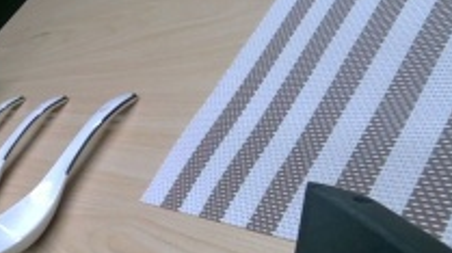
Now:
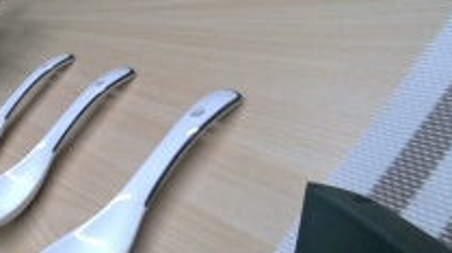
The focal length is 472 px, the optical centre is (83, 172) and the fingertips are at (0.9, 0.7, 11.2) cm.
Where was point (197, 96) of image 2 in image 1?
[106, 101]
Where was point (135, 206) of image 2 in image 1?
[59, 177]
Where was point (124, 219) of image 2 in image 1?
[51, 187]
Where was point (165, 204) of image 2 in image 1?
[84, 175]
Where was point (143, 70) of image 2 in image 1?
[73, 95]
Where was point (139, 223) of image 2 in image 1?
[63, 188]
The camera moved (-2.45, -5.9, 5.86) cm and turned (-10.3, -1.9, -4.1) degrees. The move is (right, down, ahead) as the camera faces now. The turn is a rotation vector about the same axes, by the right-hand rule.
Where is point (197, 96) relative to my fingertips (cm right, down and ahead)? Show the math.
Same point in image 1: (106, 101)
Lens distortion: small
Without the rotation = (106, 101) rotated by (10.3, 1.9, 4.1) degrees = (132, 13)
Disparity in y = 13 - 96 = -83 px
Pixels from centre = 13 - 172 = -159 px
Depth = (focal length · move down - pixels from centre · move ahead) / disparity = (472 · (-5.9) - (-159) · 5.86) / (-83) = (-2784.8 - (-931.74)) / (-83) = -1853.06 / (-83) = 22.3 cm
Right of the camera = (x - centre x) · depth / focal length = (197 - 83) · 22.3 / 472 = 5.4 cm
Down from the camera = (y - centre y) · depth / focal length = (96 - 172) · 22.3 / 472 = -3.6 cm
Offset = (right, down, depth) - fingertips = (5.4, -3.6, 22.3) - (0.9, 0.7, 11.2) = (4.5, -4.3, 11.1) cm
Is that point where the fingertips would close? no
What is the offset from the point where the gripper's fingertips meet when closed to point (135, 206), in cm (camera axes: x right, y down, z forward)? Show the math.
Same point in image 1: (59, 177)
Lens distortion: small
Without the rotation = (59, 177) rotated by (10.3, 1.9, 4.1) degrees = (77, 90)
Disparity in y = 90 - 206 = -116 px
Pixels from centre = 90 - 172 = -82 px
Depth = (focal length · move down - pixels from centre · move ahead) / disparity = (472 · (-5.9) - (-82) · 5.86) / (-116) = (-2784.8 - (-480.52)) / (-116) = -2304.28 / (-116) = 19.9 cm
Right of the camera = (x - centre x) · depth / focal length = (135 - 83) · 19.9 / 472 = 2.2 cm
Down from the camera = (y - centre y) · depth / focal length = (206 - 172) · 19.9 / 472 = 1.4 cm
Offset = (right, down, depth) - fingertips = (2.2, 1.4, 19.9) - (0.9, 0.7, 11.2) = (1.3, 0.7, 8.7) cm
Is that point where the fingertips would close? no
